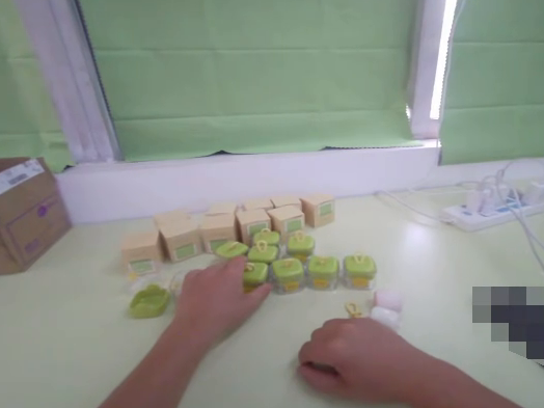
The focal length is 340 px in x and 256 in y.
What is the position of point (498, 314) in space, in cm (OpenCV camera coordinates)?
(28.6, 18.2, 44.2)

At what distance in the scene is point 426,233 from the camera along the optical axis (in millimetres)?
632

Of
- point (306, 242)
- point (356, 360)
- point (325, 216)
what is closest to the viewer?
point (356, 360)

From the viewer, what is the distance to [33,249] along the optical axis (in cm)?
64.7

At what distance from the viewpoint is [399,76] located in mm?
745

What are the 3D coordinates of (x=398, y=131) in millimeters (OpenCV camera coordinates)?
(320, -239, 802)

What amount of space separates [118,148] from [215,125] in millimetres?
221

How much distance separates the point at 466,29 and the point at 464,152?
35.8 cm

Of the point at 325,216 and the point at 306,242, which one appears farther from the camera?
the point at 325,216

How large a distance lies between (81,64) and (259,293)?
647 mm

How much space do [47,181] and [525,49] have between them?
106.6cm

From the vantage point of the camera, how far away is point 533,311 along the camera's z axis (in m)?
0.41

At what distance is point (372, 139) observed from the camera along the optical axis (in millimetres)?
801

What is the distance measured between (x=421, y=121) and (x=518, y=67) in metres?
0.26

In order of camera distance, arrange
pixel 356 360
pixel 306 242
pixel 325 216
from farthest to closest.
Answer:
pixel 325 216, pixel 306 242, pixel 356 360

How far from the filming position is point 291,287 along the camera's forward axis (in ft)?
1.66

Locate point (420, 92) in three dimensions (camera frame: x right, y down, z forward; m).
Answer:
(0.367, -0.360, 0.758)

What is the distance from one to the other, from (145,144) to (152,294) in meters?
0.43

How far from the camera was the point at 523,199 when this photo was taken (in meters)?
0.65

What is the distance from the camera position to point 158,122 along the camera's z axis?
29.15 inches

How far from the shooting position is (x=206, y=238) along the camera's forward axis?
0.61 metres

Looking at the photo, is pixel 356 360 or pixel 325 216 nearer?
pixel 356 360
